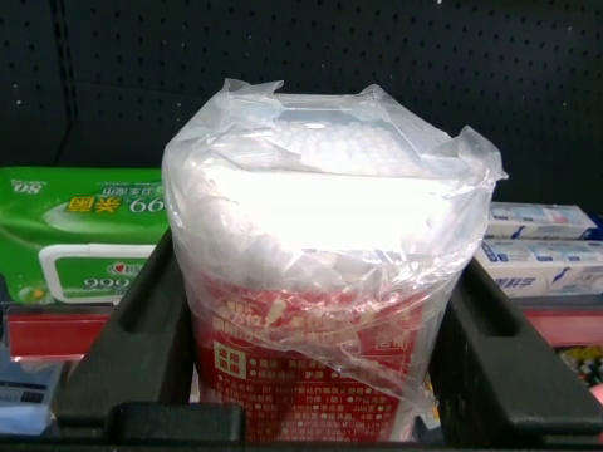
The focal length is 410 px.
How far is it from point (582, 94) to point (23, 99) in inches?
30.11

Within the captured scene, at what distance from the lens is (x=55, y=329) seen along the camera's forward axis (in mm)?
297

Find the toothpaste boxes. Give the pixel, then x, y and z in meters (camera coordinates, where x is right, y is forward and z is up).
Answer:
(573, 251), at (0.282, 0.445, -0.027)

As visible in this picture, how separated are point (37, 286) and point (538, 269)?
1.437 ft

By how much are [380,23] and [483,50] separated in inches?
5.97

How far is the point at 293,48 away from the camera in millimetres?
500

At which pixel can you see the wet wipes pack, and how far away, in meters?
(57, 237), 0.242 meters

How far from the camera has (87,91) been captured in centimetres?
47.7

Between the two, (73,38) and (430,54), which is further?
(430,54)

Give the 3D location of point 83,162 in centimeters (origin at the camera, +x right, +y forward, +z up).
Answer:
(-24.5, 44.7, 7.1)

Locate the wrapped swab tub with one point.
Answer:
(328, 237)

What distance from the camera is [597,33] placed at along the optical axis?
572 millimetres

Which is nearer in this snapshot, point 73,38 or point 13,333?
point 13,333

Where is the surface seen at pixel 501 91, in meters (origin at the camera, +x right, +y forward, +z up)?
(0.283, 0.600, 0.191)

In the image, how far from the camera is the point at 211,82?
505 mm

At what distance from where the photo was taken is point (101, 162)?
1.491ft

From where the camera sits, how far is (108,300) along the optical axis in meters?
0.293

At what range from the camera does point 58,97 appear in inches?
18.60

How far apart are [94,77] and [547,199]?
650mm
